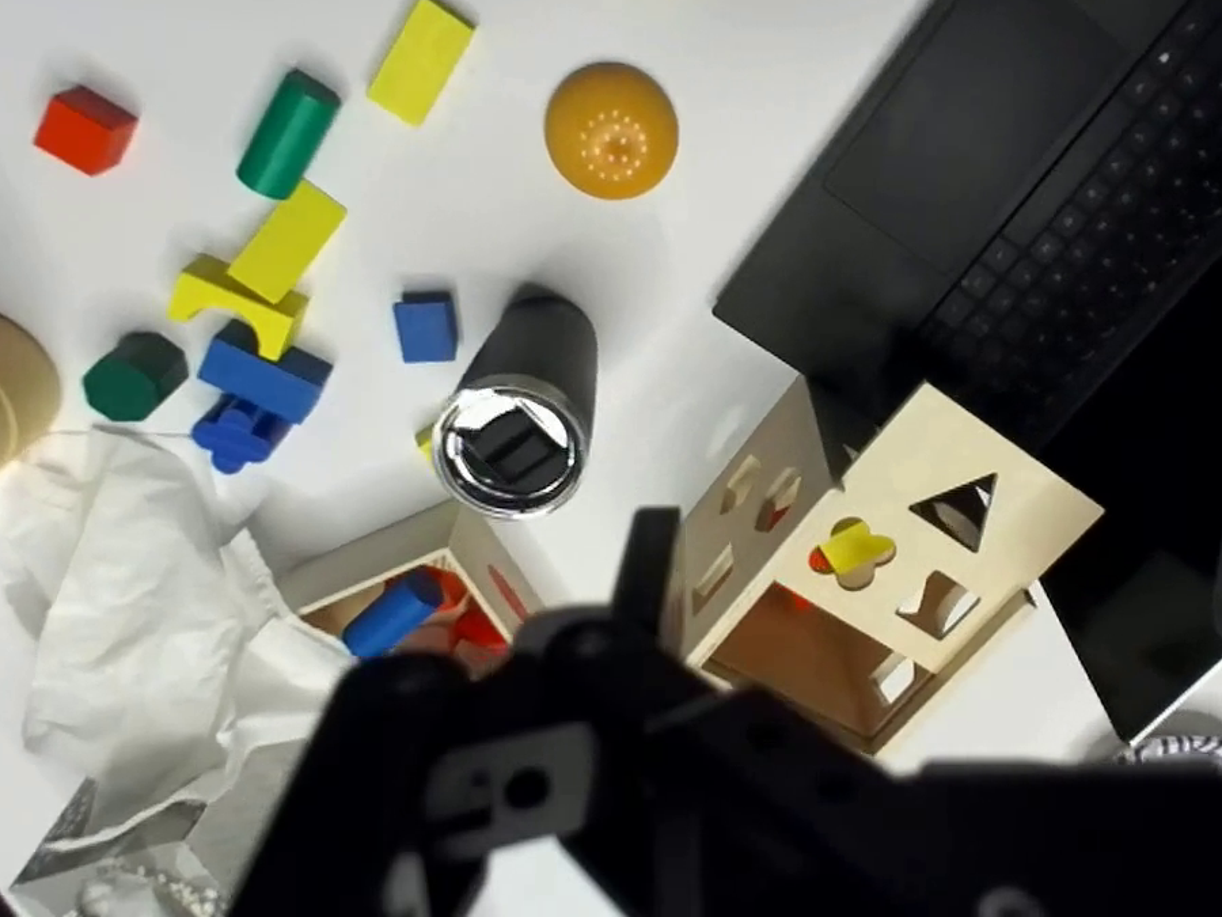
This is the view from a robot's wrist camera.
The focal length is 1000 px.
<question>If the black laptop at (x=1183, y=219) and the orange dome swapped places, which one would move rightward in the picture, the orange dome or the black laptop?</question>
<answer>the orange dome</answer>
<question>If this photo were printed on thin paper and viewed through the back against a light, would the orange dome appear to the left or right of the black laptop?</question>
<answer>right</answer>
